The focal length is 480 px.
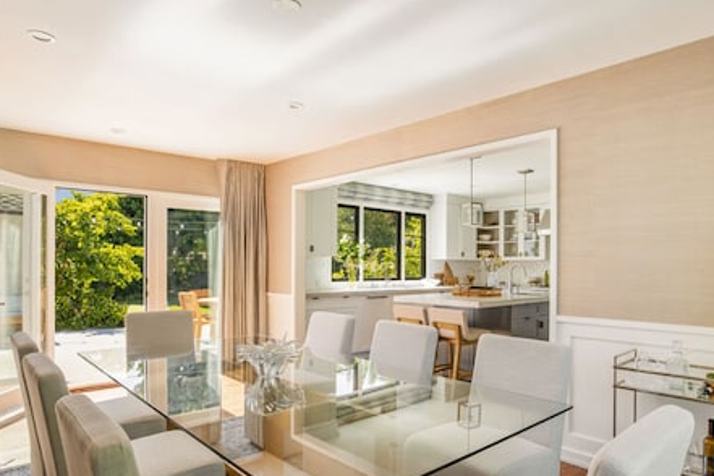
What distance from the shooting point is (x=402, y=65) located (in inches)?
117

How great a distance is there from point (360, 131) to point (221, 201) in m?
1.99

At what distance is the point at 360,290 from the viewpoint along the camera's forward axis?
20.7 ft

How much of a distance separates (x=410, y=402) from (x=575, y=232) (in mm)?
1677

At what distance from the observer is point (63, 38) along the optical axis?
2.66 m

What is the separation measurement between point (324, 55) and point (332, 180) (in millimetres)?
2186

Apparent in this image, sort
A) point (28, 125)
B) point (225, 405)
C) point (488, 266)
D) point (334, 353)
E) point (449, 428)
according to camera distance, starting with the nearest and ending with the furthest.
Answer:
point (449, 428) → point (225, 405) → point (334, 353) → point (28, 125) → point (488, 266)

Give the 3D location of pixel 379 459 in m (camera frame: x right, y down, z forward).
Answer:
(0.07, 0.69, 1.48)

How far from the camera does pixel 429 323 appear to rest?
4.45 m

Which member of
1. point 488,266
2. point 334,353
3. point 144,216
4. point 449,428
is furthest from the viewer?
point 488,266

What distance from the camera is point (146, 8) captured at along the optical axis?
235cm

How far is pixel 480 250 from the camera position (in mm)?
8247

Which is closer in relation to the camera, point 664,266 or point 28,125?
point 664,266

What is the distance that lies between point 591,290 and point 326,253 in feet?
12.1

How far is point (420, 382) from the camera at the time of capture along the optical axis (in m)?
2.38

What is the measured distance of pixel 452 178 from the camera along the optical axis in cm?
659

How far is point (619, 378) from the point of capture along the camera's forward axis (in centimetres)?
273

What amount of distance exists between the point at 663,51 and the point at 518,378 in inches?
78.8

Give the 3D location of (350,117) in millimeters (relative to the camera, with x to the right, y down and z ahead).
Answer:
(-48, -972, 4026)

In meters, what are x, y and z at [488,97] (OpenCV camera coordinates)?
(0.94, -0.99, 3.52)

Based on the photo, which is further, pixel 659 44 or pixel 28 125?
pixel 28 125

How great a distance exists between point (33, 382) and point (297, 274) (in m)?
3.94

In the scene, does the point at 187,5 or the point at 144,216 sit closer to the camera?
the point at 187,5
